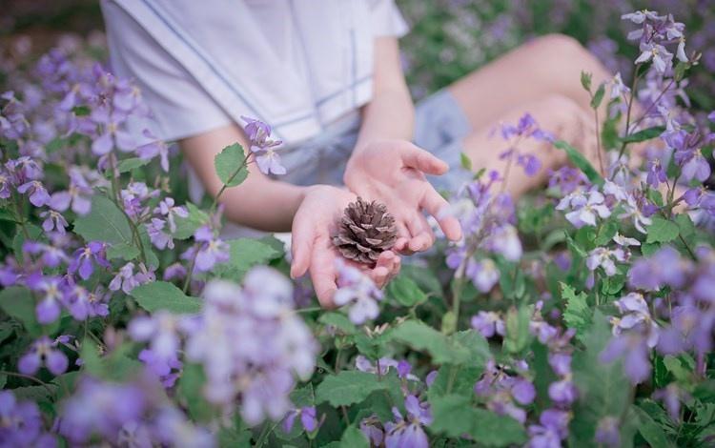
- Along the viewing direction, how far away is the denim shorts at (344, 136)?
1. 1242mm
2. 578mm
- 1
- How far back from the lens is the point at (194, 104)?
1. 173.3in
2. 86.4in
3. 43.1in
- 3
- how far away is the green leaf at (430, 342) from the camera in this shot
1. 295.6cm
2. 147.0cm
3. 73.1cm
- 3
